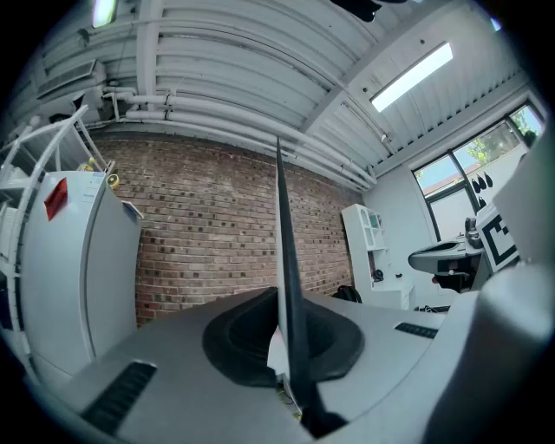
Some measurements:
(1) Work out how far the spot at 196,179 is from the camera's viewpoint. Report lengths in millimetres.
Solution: 1064 millimetres.
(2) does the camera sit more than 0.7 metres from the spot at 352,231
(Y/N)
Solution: Y.
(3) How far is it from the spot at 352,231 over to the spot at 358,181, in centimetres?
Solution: About 107.9 centimetres.
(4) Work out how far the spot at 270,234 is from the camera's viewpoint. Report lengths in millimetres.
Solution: 1243 millimetres.
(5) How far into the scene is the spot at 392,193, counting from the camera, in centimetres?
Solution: About 200.4 centimetres from the camera.
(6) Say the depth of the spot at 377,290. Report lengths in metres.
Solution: Estimated at 1.224 metres.
